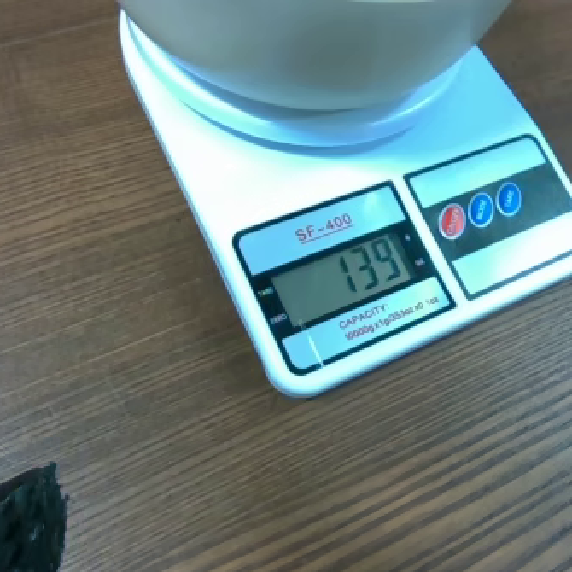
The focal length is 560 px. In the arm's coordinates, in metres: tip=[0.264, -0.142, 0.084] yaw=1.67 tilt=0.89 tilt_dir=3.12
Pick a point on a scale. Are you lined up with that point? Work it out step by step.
Scale: pixel (391, 215)
Going straight down, the gripper lands at: (288, 529)
Gap right in the image ≈ 0.033 m
Gap up in the image ≈ 0.111 m
Image right, in the arm's axes = (cos(yaw), sin(yaw)) = (cos(1.67), sin(1.67)) = (-0.099, 0.995)
Image up, in the arm's axes = (-sin(yaw), cos(yaw)) = (-0.995, -0.099)
Move = gap right × image right + gap up × image up = 0.033 × (-0.099, 0.995) + 0.111 × (-0.995, -0.099) = (-0.114, 0.022) m
Target = tip + move = (0.264, -0.142) + (-0.114, 0.022) = (0.150, -0.120) m
Length of the move = √((-0.114)² + 0.022²) = 0.116 m
Lined up (within 0.02 m)? 0.116 ≥ 0.02, so no
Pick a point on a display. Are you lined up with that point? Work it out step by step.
Display: pixel (354, 274)
Going straight down, the gripper lands at: (288, 529)
Gap right in the image ≈ 0.019 m
Gap up in the image ≈ 0.086 m
Image right, in the arm's axes = (cos(yaw), sin(yaw)) = (cos(1.67), sin(1.67)) = (-0.099, 0.995)
Image up, in the arm's axes = (-sin(yaw), cos(yaw)) = (-0.995, -0.099)
Move = gap right × image right + gap up × image up = 0.019 × (-0.099, 0.995) + 0.086 × (-0.995, -0.099) = (-0.087, 0.010) m
Target = tip + move = (0.264, -0.142) + (-0.087, 0.010) = (0.177, -0.132) m
Length of the move = √((-0.087)² + 0.010²) = 0.088 m
Lined up (within 0.02 m)? 0.088 ≥ 0.02, so no
